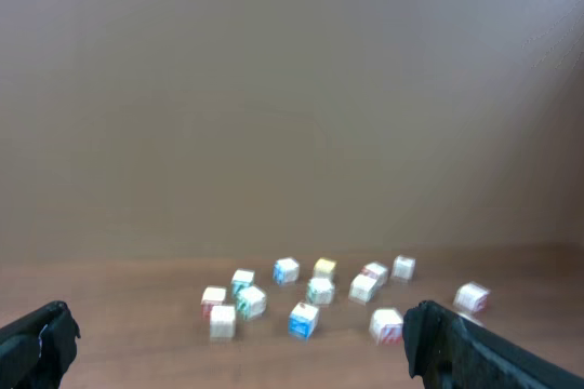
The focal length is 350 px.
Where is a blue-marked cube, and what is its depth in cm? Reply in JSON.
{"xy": [286, 268], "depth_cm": 59.4}
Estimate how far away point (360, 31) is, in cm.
58.6
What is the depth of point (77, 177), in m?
0.572
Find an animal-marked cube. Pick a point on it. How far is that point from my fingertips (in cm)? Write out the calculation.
Where the fingertips would meet: pixel (241, 319), depth ≈ 9.5 cm
Animal-marked cube: pixel (387, 319), depth ≈ 47.9 cm
Ahead = object depth - fingertip depth = 47.9 - 9.5 = 38.4 cm
Right of the fingertips ≈ 19.7 cm
Down from the fingertips ≈ 13.6 cm
Straight-line distance = sqrt(ahead^2 + right^2 + down^2) = sqrt(38.4^2 + 19.7^2 + 13.6^2) = 45.3 cm
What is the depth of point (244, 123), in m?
0.599
